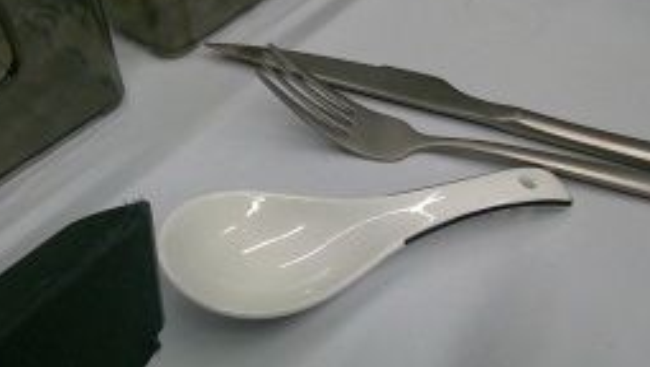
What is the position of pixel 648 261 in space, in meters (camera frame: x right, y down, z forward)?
(0.106, 0.026, 0.171)

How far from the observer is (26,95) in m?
0.176

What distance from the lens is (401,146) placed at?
0.198m

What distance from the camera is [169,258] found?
0.468ft

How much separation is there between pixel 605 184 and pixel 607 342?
6.2 centimetres

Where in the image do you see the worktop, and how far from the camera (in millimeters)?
(602, 44), 251 millimeters

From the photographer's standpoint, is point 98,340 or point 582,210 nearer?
point 98,340

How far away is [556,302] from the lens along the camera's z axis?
160 millimetres

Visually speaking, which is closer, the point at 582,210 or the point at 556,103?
the point at 582,210

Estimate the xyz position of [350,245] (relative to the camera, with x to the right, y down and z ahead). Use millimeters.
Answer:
(8, 19, 167)

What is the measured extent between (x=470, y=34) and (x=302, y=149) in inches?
4.23

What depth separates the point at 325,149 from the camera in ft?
0.652

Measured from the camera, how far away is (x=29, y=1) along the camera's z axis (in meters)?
0.162

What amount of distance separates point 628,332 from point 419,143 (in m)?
0.091

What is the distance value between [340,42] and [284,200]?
101 mm

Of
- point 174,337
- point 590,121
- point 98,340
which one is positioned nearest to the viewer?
point 98,340

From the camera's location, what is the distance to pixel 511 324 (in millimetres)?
155

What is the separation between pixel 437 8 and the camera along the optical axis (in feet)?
0.861

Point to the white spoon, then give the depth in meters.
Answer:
(322, 245), 0.170 meters
